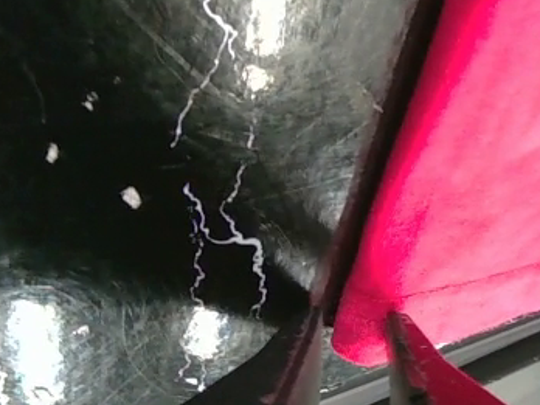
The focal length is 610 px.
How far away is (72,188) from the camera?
3.76 inches

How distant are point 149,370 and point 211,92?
0.216 feet

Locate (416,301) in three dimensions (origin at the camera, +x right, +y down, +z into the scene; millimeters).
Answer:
(37, 25, 149)

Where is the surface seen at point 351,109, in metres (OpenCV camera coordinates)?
(0.015, -0.017, 0.112)

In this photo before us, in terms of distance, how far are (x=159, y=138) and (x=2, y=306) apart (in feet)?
0.12

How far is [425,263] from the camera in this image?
0.468 feet

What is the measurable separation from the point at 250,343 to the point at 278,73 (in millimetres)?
71

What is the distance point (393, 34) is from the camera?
10.6 centimetres

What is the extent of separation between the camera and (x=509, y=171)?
13.9 cm

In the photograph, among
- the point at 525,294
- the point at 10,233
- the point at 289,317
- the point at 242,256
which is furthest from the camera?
the point at 525,294

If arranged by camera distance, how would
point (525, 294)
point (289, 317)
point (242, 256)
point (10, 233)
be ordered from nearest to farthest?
point (10, 233)
point (242, 256)
point (289, 317)
point (525, 294)

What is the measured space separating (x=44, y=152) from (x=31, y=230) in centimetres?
1.4

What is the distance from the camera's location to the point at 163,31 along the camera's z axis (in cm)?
8.6

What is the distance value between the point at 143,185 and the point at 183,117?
0.01 metres

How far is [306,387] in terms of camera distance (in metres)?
0.12

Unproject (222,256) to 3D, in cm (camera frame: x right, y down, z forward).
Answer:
(-0.9, 1.1, 12.1)

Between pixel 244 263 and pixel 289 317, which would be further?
pixel 289 317

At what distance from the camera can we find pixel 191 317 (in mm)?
128

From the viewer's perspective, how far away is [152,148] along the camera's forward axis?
3.85 inches

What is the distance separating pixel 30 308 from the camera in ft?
0.35

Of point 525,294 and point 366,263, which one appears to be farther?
point 525,294
